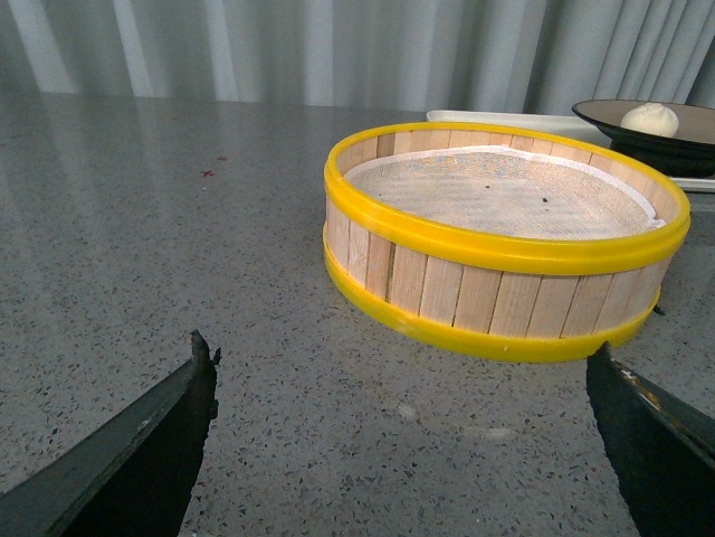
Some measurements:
The depth of the point at (641, 446) is 82 mm.
From where the picture was taken, the point at (58, 160) is about 449 mm away.
In this image, the depth of the point at (245, 81) is roughly 713 mm.
Looking through the camera, the point at (202, 263) is about 291 mm away.
Measured point to point, the point at (693, 423) and the point at (167, 75) are 819 mm apart.
